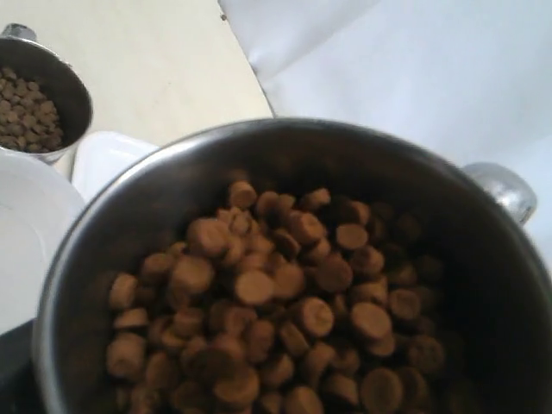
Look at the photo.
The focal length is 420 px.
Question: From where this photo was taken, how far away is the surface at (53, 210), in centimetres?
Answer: 17.5 centimetres

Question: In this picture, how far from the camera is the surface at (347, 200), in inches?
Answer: 4.2 inches

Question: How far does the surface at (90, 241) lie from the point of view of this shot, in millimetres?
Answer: 86 millimetres

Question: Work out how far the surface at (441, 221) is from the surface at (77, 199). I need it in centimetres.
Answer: 13.5 centimetres

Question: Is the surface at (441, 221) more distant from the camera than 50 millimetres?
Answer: yes

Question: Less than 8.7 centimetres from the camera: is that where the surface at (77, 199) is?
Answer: no

